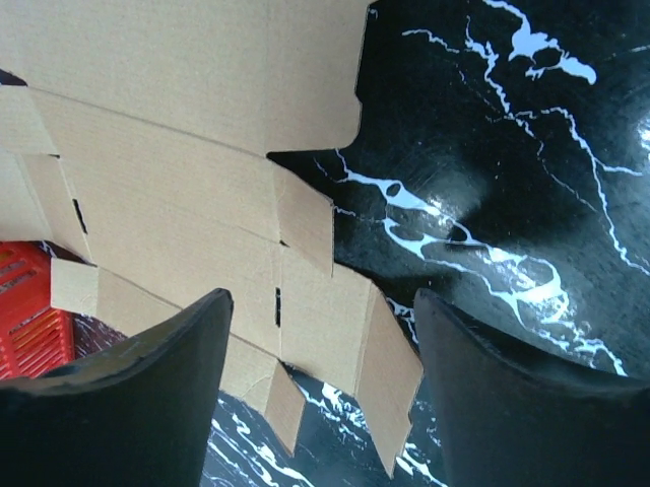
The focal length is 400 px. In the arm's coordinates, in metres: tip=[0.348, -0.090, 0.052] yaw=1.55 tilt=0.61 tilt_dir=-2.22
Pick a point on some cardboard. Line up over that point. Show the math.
Cardboard: at (152, 112)
Going straight down, the gripper lands at: (370, 250)
Gap right in the picture: about -0.121 m
Gap up in the picture: about 0.050 m
Picture right, in the arm's axes = (cos(yaw), sin(yaw)) = (cos(1.55), sin(1.55)) = (0.021, 1.000)
Picture up, in the arm's axes = (-sin(yaw), cos(yaw)) = (-1.000, 0.021)
Move = gap right * picture right + gap up * picture up = -0.121 * (0.021, 1.000) + 0.050 * (-1.000, 0.021) = (-0.053, -0.120) m
New position = tip + move = (0.348, -0.090) + (-0.053, -0.120) = (0.295, -0.210) m
Distance to move = sqrt((-0.053)^2 + (-0.120)^2) = 0.131 m
Lined up to begin with (within 0.02 m)? 0.131 >= 0.02, so no
